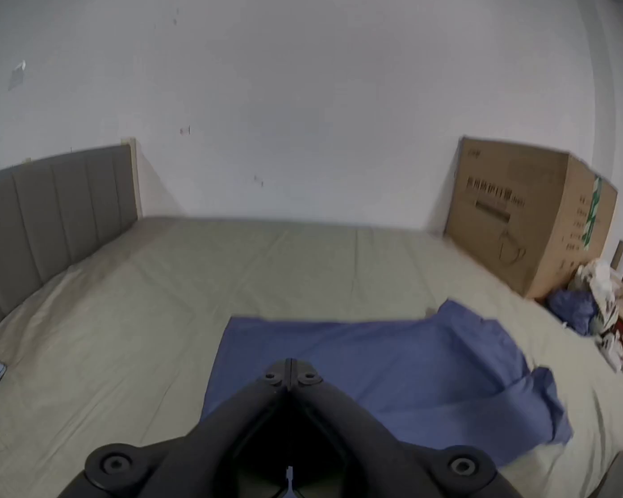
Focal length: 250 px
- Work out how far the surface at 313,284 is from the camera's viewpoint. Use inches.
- About 25.1 inches.
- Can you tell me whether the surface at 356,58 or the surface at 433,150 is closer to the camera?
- The surface at 356,58 is closer to the camera.
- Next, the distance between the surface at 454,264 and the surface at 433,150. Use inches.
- Just about 21.8 inches.
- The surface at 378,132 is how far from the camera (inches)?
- About 39.5 inches from the camera.
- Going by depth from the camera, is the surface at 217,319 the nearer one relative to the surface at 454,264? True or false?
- true
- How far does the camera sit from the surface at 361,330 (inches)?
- About 18.9 inches from the camera.
